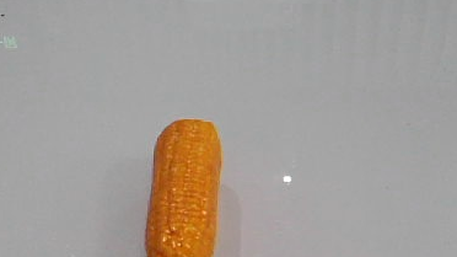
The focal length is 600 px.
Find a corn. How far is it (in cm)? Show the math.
Position in the image: (188, 154)
Edge pixels: (150, 201), (216, 207)
Span in the image = sqrt((216 - 150)**2 + (207 - 201)**2) = 66 px
Real span ~ 3.7 cm
Distance = focal length * real span / span in the image = 600 * 3.7 / 66 = 33.6 cm
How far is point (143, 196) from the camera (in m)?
0.404
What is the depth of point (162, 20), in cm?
66.4
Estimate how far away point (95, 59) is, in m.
0.590
